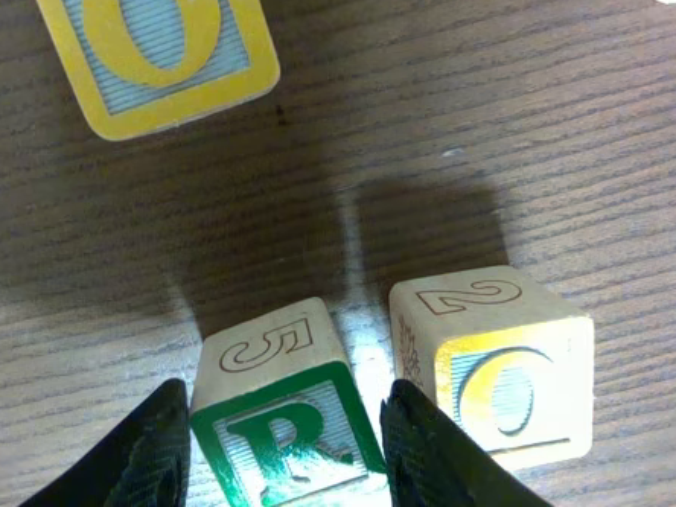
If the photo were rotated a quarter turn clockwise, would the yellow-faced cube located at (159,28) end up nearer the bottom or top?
top

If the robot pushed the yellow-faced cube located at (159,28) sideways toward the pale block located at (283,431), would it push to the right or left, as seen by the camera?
right

